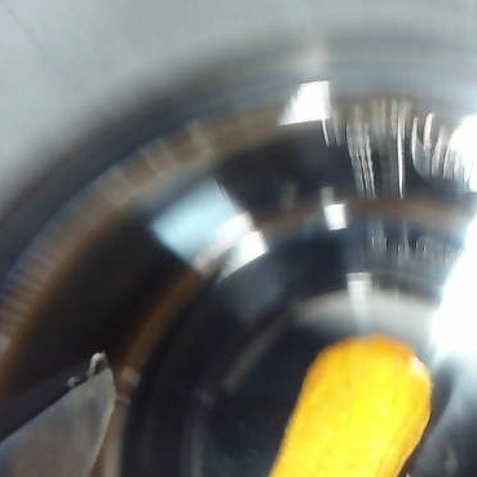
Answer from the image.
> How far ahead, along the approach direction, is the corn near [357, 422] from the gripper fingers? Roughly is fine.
~0.03m.
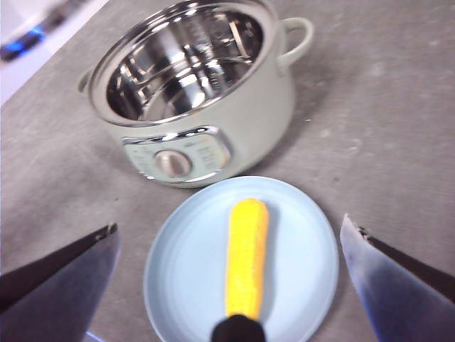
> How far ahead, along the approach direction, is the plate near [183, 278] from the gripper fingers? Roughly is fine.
~0.17m.
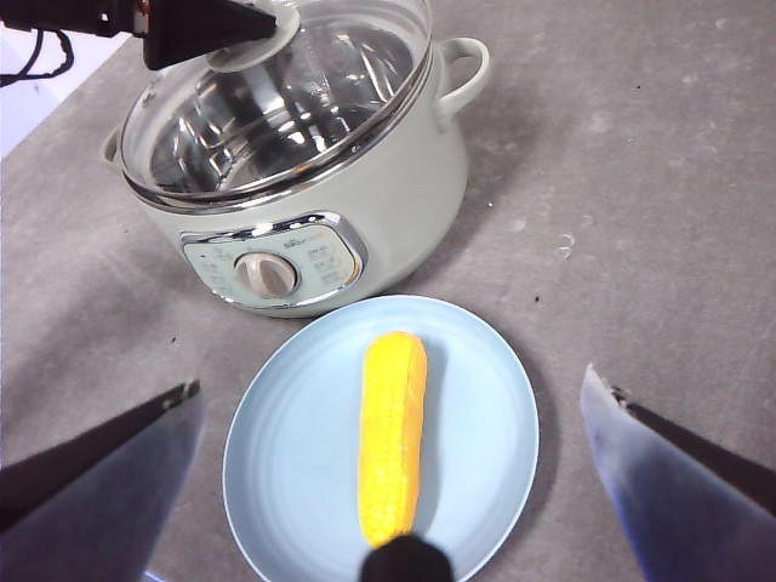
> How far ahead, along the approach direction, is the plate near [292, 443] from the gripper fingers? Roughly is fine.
~0.19m.
